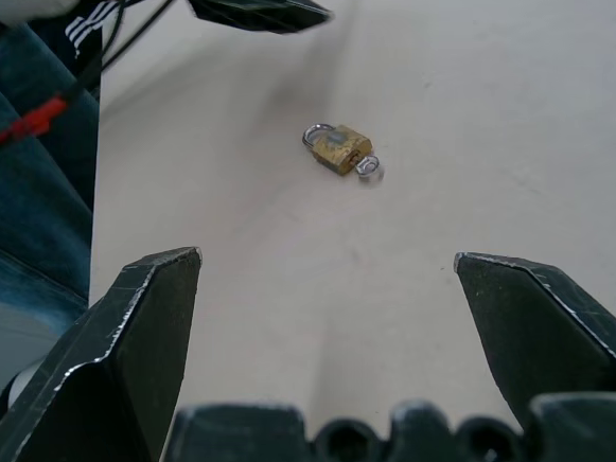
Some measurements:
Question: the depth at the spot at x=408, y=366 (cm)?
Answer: That's 15.3 centimetres.

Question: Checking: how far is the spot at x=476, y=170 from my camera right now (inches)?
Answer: Approximately 7.9 inches.

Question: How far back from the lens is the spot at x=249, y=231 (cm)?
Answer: Depth: 22.0 centimetres.

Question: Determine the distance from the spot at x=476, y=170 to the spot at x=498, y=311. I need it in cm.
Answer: Close to 13.0 centimetres.

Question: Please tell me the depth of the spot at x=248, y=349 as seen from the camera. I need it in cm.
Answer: About 17.7 centimetres.

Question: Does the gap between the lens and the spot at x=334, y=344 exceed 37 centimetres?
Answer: no

